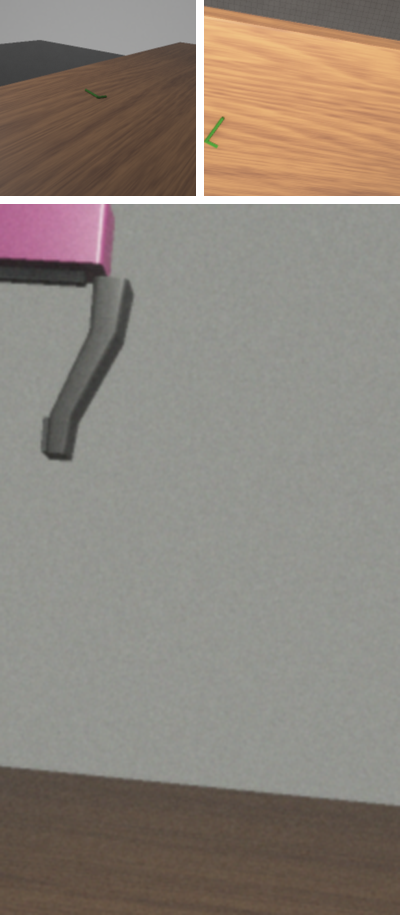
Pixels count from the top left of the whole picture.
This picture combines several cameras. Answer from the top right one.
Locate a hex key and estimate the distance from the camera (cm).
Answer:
[213,131], 46.4 cm

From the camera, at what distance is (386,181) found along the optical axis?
505 millimetres

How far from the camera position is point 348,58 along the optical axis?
40.2 centimetres

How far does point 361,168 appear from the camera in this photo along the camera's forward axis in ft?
1.619

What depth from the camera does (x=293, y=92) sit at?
1.416ft

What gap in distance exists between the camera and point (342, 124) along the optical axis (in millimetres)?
454

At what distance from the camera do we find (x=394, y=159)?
0.482 meters

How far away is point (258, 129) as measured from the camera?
0.465 meters
